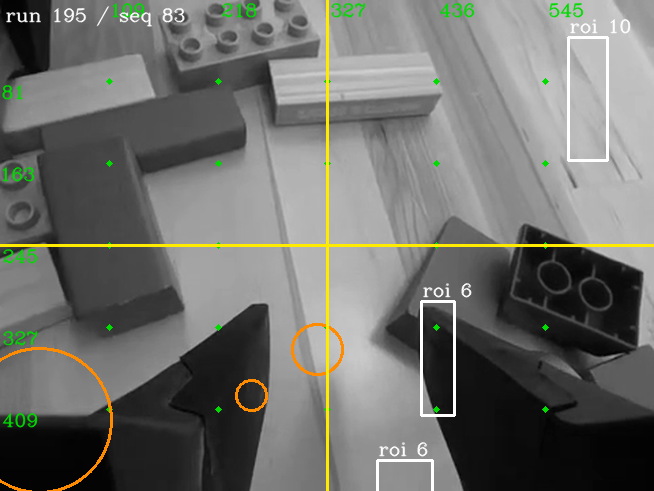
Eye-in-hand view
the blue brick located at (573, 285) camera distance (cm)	16
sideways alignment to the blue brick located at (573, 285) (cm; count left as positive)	-9
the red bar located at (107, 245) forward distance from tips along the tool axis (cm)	3
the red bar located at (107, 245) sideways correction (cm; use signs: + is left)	+7
